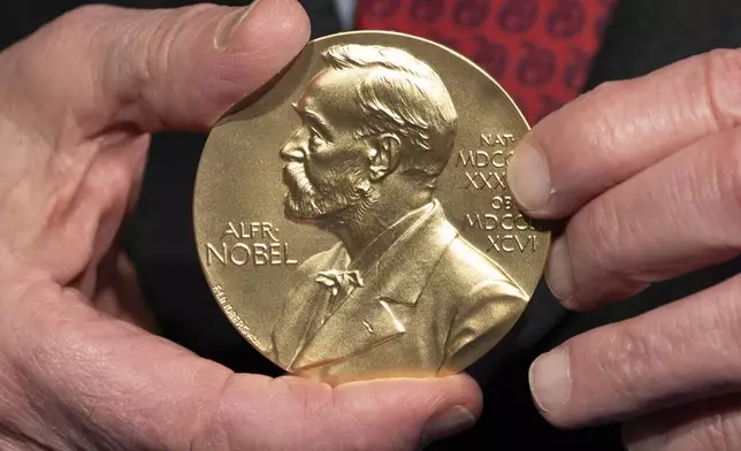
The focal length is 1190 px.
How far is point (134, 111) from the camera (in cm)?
22.6
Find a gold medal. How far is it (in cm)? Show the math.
Position in the image: (369, 211)
Endpoints: (363, 31), (376, 376)
Apparent size = √((376 − 363)² + (376 − 31)²) = 345 px
Real size ≈ 6.4 cm
Depth = focal length × real size / apparent size = 1190 × 6.4 / 345 = 22.1 cm
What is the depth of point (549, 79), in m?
0.280
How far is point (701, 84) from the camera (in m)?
0.205
